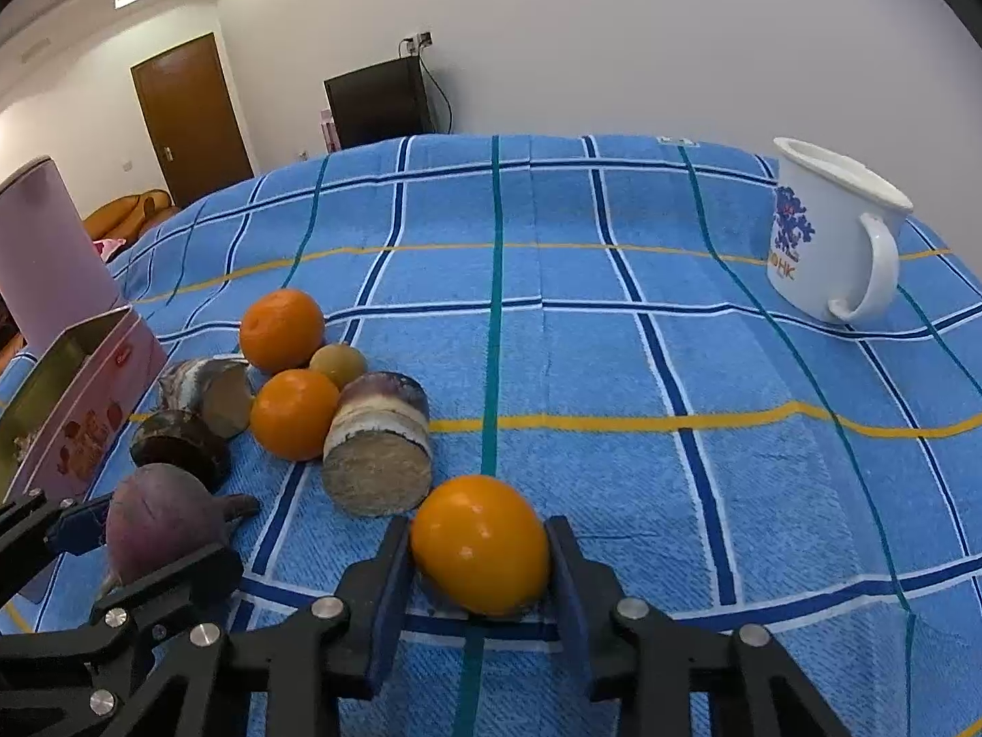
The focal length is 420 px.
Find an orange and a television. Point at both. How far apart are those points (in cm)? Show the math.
Orange: at (476, 534), depth ≈ 10.0 cm
Television: at (377, 103), depth ≈ 144.8 cm
Difference in the image plane ≈ 152.1 cm
Depth difference = 144.8 − 10.0 = 134.8 cm
Distance = √(difference in the image plane² + depth difference²) = √(152.1² + 134.8²) = 203.2 cm
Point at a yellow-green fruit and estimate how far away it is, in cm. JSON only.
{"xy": [340, 361], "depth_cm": 17.2}
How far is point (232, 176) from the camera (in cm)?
320.5
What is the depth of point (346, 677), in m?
0.06
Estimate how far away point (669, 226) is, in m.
0.26
